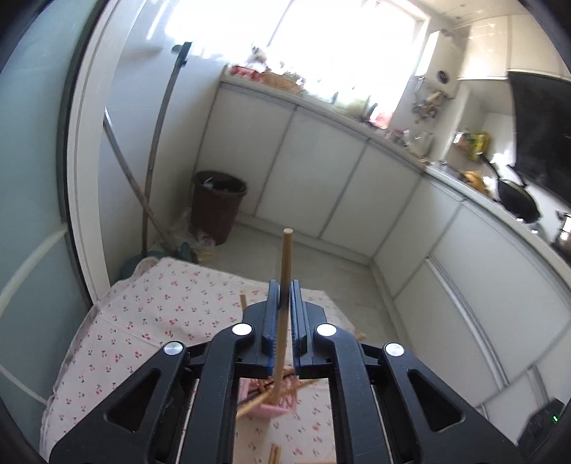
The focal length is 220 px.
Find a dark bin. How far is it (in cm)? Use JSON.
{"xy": [218, 193], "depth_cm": 86.8}
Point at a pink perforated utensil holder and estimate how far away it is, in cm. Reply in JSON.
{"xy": [286, 405], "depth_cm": 23.7}
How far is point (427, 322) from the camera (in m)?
0.755
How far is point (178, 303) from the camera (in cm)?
41.7
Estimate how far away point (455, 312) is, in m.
0.628
